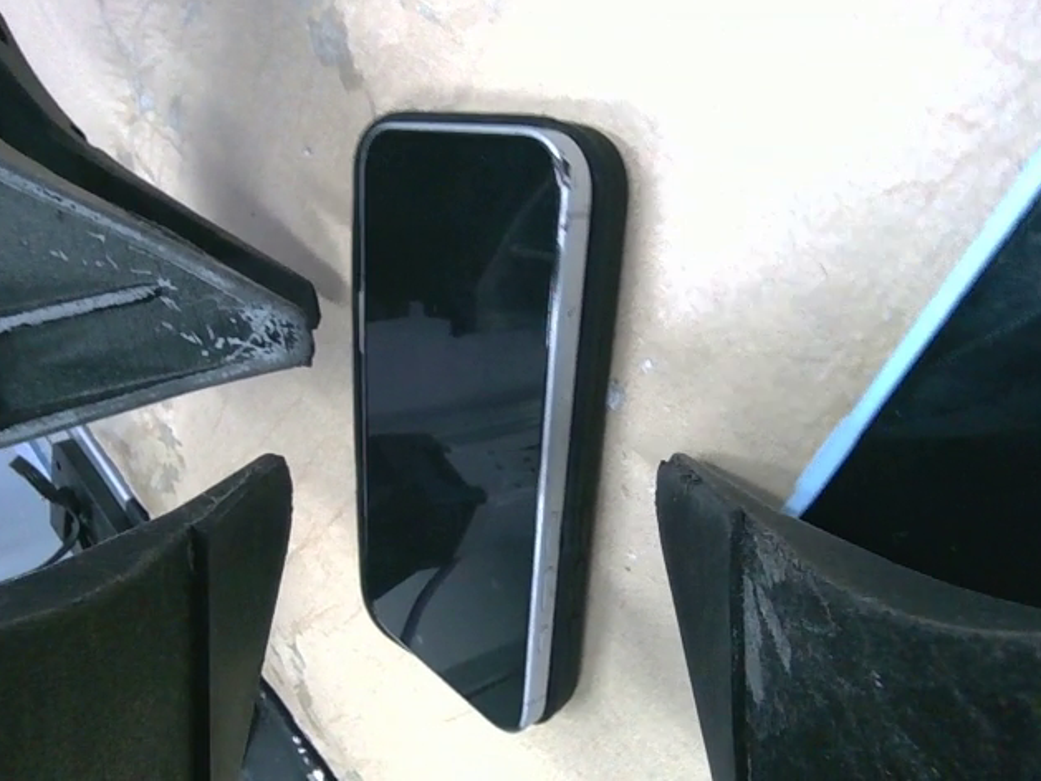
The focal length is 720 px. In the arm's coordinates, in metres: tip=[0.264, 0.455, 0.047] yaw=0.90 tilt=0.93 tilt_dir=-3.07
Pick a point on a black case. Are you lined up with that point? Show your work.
Black case: pixel (603, 287)
Spot straight below the gripper: (528, 447)
Gap right in the image ≈ 0.014 m
Gap up in the image ≈ 0.037 m
Image right, in the arm's axes = (cos(yaw), sin(yaw)) = (cos(0.90), sin(0.90)) = (0.622, 0.783)
Image up, in the arm's axes = (-sin(yaw), cos(yaw)) = (-0.783, 0.622)
Move = gap right × image right + gap up × image up = 0.014 × (0.622, 0.783) + 0.037 × (-0.783, 0.622) = (-0.020, 0.034) m
Goal = tip + move = (0.264, 0.455) + (-0.020, 0.034) = (0.244, 0.489) m
Distance to move = √((-0.020)² + 0.034²) = 0.039 m
Lined up (within 0.02 m)? 0.039 ≥ 0.02, so no
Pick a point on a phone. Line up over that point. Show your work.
Phone: pixel (462, 366)
Spot straight below the gripper: (528, 447)
Gap right in the image ≈ -0.020 m
Gap up in the image ≈ 0.016 m
Image right, in the arm's axes = (cos(yaw), sin(yaw)) = (cos(0.90), sin(0.90)) = (0.622, 0.783)
Image up, in the arm's axes = (-sin(yaw), cos(yaw)) = (-0.783, 0.622)
Move = gap right × image right + gap up × image up = -0.020 × (0.622, 0.783) + 0.016 × (-0.783, 0.622) = (-0.025, -0.006) m
Goal = tip + move = (0.264, 0.455) + (-0.025, -0.006) = (0.239, 0.449) m
Distance to move = √((-0.025)² + (-0.006)²) = 0.026 m
Lined up to begin with (within 0.02 m)? 0.026 ≥ 0.02, so no
